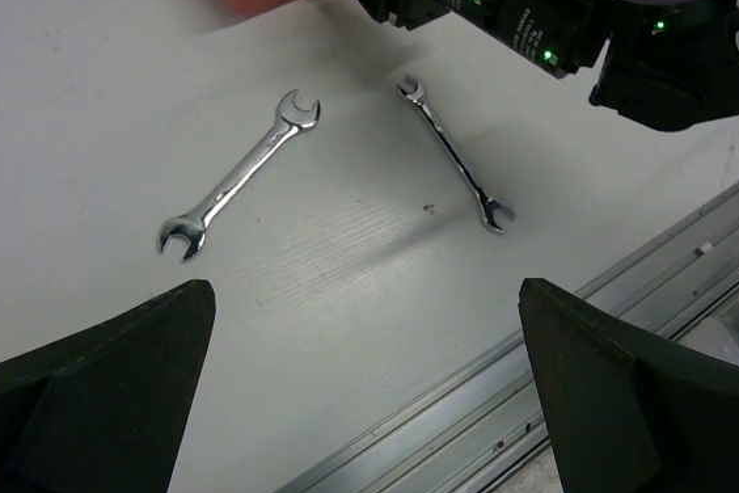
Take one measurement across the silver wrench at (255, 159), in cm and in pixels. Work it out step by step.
Real size ≈ 13.0 cm
Endpoints: (182, 238), (302, 110)
Apparent size = sqrt((302 - 182)^2 + (238 - 110)^2) = 175 px
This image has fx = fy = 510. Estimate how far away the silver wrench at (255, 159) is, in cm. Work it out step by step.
Depth = focal length * real size / apparent size = 510 * 13.0 / 175 = 37.9 cm
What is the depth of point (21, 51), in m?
0.340
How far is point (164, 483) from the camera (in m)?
0.118
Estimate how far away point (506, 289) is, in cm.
40.0
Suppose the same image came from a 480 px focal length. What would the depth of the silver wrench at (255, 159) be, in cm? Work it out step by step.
Depth = focal length * real size / apparent size = 480 * 13.0 / 175 = 35.7 cm
